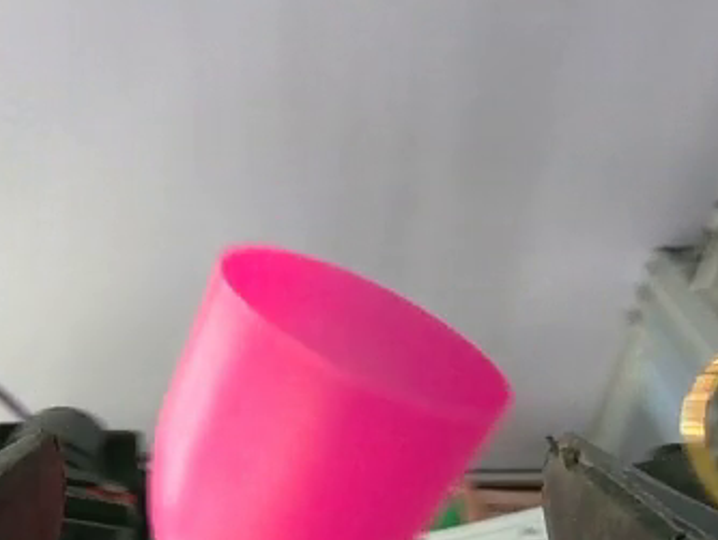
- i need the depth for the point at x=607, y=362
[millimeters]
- Approximately 914 mm
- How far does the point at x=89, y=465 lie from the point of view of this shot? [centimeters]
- Approximately 38.3 cm
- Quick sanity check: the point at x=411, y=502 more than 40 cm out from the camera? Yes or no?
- No
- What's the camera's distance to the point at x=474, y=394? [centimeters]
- Approximately 23.6 cm
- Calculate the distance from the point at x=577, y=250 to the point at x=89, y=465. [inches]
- Approximately 22.5 in
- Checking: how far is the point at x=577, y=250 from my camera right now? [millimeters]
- Approximately 830 mm
